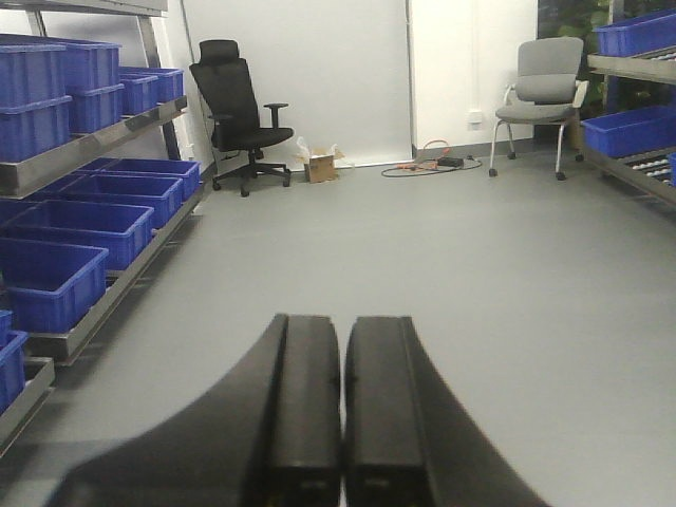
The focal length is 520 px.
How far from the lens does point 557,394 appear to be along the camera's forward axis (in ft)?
4.91

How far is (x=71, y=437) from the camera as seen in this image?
5.091 ft

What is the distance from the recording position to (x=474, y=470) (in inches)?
2.83

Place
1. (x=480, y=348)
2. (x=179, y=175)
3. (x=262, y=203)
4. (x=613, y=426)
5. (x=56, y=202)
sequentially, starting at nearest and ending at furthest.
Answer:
(x=613, y=426), (x=480, y=348), (x=56, y=202), (x=179, y=175), (x=262, y=203)

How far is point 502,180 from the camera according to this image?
11.765 feet

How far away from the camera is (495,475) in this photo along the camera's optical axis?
0.232ft

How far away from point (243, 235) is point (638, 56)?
2364 millimetres

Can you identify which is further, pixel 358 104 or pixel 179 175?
pixel 358 104

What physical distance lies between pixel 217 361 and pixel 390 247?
1.16 m

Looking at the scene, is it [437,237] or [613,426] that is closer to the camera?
[613,426]

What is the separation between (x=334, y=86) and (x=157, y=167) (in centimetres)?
169.4

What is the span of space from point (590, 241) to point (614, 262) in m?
0.25

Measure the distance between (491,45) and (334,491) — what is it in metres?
4.42

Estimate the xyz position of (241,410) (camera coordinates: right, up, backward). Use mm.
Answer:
(-13, -28, -82)

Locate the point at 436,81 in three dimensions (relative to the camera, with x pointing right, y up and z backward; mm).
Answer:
(889, 1171, -4136)

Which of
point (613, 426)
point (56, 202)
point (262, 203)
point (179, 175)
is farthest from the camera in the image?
point (262, 203)

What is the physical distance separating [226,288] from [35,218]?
35.60 inches

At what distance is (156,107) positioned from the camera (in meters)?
2.80

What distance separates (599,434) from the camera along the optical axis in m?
1.33

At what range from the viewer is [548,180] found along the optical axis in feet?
11.27

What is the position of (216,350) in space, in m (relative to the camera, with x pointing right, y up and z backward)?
(-0.403, -0.448, -1.942)

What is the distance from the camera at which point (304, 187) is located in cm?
402.7
